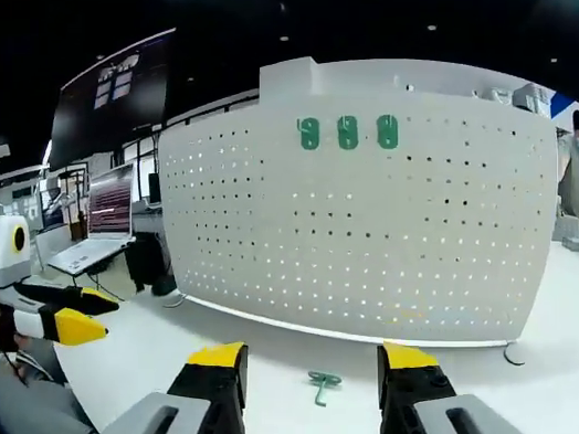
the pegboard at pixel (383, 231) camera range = 286 millimeters.
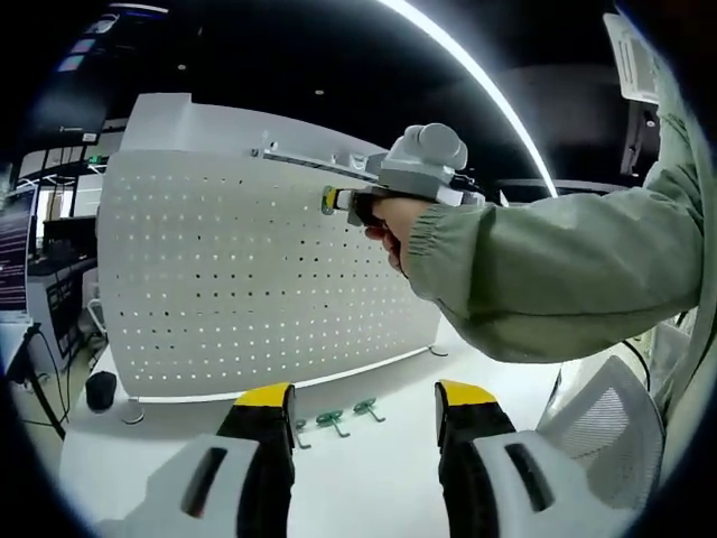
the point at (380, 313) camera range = 469 millimeters.
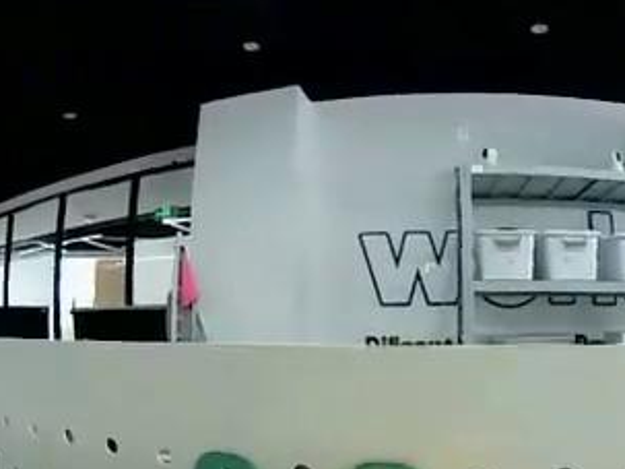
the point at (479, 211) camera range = 2444 millimeters.
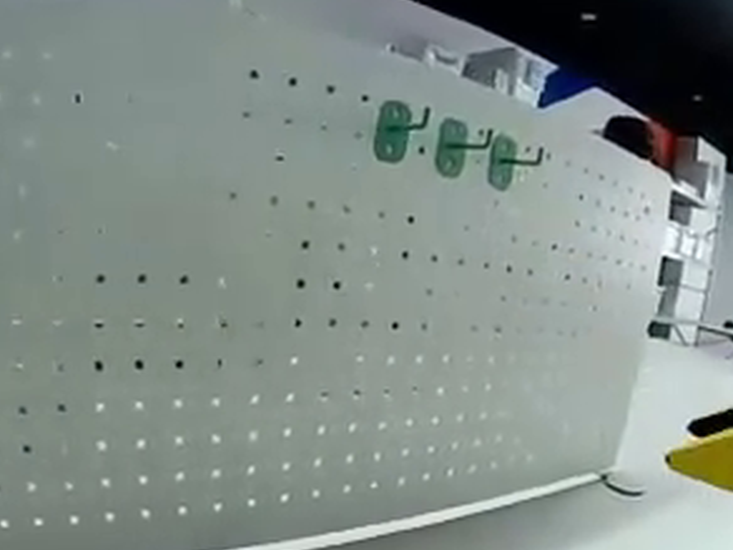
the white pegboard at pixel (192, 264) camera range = 309 millimeters.
